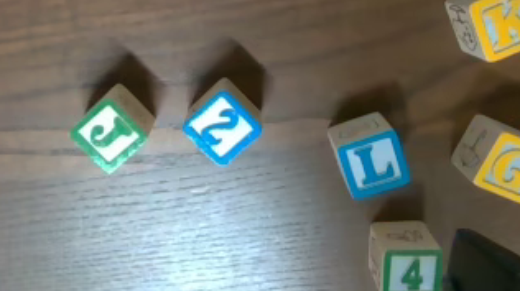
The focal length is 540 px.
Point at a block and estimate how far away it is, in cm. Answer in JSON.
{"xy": [504, 160], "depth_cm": 26.0}
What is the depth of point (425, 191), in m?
0.299
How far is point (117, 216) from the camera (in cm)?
31.5
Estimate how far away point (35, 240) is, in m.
0.323
